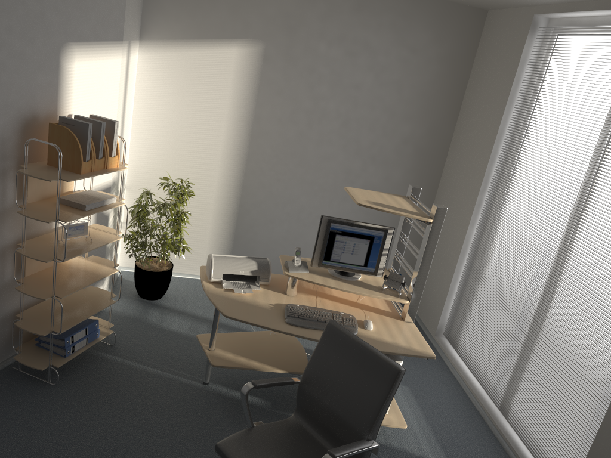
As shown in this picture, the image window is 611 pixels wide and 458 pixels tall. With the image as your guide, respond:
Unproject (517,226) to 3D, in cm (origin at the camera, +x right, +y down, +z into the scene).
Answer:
(162, -2, 405)

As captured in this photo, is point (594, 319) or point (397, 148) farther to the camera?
point (397, 148)

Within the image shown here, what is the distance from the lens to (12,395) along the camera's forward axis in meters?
3.26

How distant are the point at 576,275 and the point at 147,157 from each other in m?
3.61

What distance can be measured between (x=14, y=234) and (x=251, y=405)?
6.18ft

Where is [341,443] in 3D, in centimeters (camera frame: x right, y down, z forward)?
(18, 105, 259)

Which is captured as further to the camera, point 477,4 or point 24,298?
point 477,4

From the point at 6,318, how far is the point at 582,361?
143 inches

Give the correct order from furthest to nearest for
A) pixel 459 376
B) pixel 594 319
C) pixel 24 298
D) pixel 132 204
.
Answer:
pixel 132 204 > pixel 459 376 > pixel 24 298 > pixel 594 319

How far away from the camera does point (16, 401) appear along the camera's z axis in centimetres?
322

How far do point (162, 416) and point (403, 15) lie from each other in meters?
3.83

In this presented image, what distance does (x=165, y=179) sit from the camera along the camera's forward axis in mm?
4622

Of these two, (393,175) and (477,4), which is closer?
(477,4)

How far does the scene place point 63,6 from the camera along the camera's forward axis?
3.15m

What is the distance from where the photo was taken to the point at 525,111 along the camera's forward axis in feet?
14.1

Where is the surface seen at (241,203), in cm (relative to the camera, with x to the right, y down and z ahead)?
(-61, -25, 511)

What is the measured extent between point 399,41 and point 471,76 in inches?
30.6

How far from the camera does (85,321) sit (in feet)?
12.2

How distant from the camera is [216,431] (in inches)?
130

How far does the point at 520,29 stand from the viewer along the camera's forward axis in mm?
4268

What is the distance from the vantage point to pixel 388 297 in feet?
11.7

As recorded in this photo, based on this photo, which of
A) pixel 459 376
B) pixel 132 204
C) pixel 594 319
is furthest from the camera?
pixel 132 204

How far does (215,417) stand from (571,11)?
3657 millimetres
